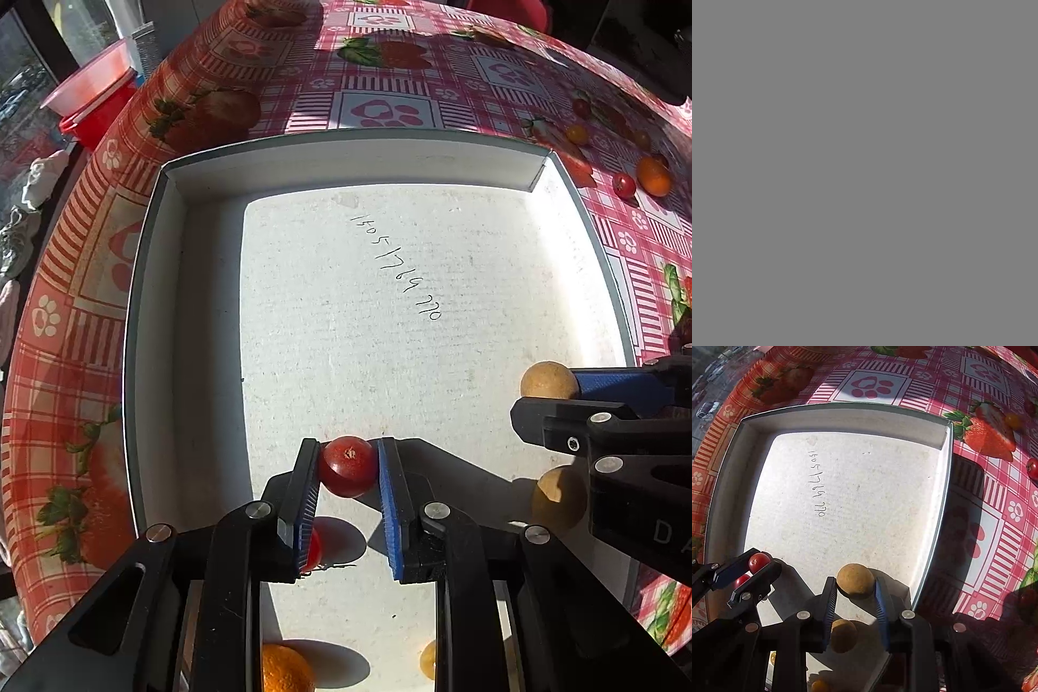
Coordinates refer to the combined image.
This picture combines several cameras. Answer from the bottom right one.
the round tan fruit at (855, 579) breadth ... 2.6 cm
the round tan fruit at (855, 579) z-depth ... 11.0 cm
